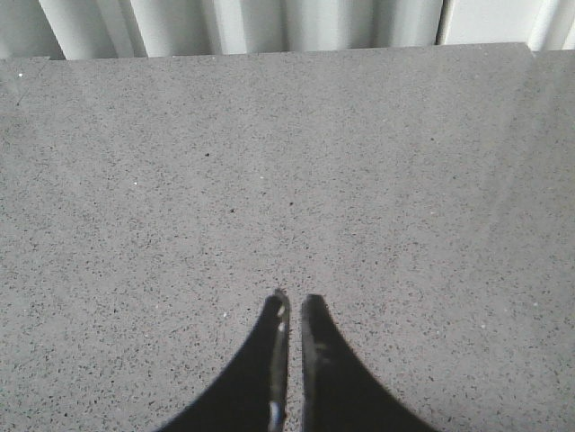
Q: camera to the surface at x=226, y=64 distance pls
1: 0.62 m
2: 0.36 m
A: 1
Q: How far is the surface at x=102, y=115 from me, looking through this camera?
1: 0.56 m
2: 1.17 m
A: 1
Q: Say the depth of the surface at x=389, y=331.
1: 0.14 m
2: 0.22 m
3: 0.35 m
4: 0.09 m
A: 3
